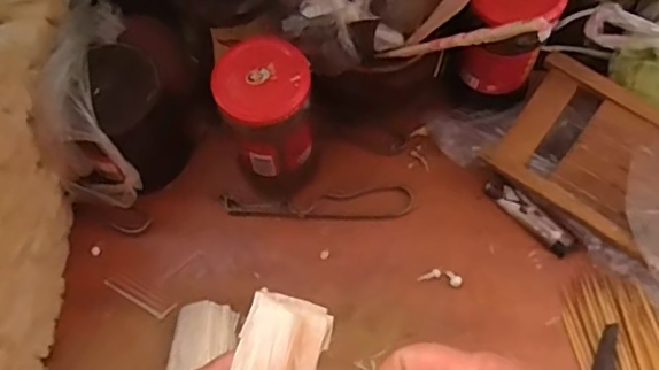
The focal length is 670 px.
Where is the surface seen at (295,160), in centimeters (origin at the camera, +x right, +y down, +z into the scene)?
(-2.6, -1.9, 50.0)

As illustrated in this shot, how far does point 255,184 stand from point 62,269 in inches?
6.46

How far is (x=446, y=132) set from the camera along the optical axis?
21.58 inches

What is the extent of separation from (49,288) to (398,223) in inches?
10.60

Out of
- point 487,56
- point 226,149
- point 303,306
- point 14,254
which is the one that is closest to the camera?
point 303,306

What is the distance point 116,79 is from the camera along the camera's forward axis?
481 millimetres

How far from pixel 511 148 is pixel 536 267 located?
9.1 cm

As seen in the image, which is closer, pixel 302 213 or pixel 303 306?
pixel 303 306

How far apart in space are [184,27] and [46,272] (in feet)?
0.685

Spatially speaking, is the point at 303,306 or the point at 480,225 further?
the point at 480,225

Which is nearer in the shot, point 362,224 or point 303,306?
point 303,306

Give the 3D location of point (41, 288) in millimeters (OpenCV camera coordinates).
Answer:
(-209, 76, 476)

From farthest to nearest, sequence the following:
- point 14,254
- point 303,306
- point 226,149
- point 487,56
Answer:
point 226,149 > point 487,56 > point 14,254 > point 303,306

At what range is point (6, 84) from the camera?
0.417 m

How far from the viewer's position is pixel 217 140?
1.822 ft

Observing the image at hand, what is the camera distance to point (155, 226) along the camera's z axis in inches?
21.06

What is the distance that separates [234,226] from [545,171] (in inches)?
9.72

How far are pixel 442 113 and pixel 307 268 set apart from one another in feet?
0.560

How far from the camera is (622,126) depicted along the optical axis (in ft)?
1.601

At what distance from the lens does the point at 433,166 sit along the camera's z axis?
0.545 meters

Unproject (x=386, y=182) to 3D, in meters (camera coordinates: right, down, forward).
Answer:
(0.045, -0.002, 0.541)

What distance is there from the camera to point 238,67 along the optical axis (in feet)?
1.431

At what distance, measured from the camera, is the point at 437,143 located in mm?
551
